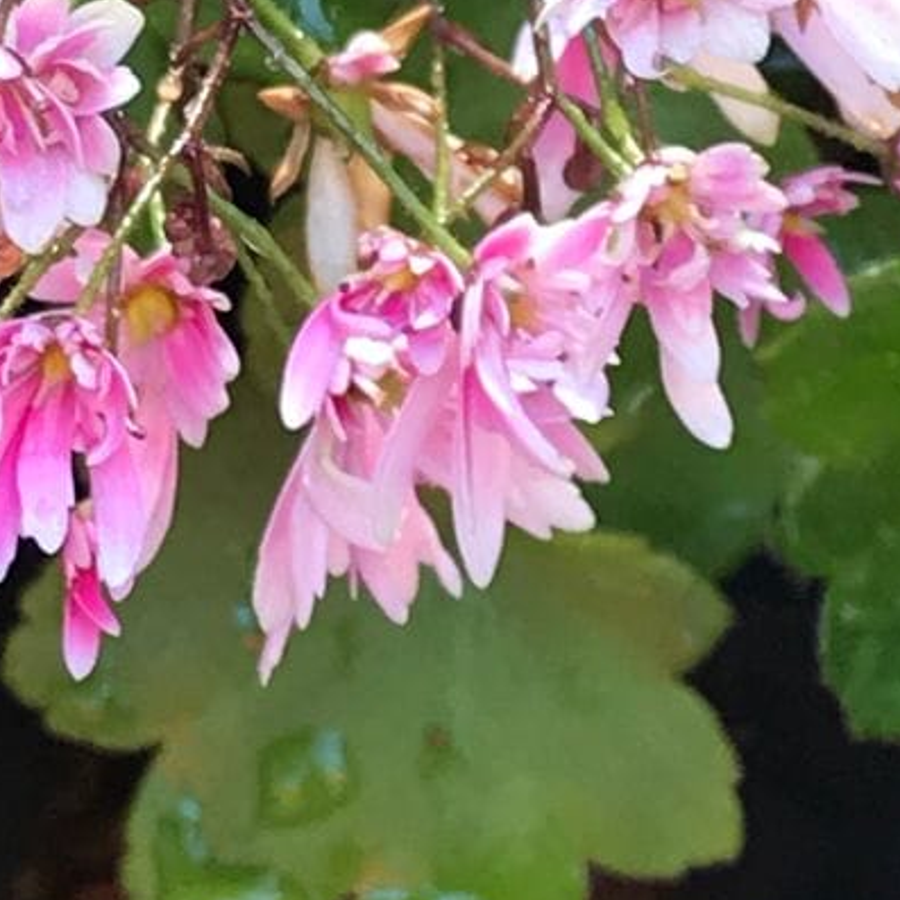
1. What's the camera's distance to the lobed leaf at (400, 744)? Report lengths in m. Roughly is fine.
about 0.39 meters
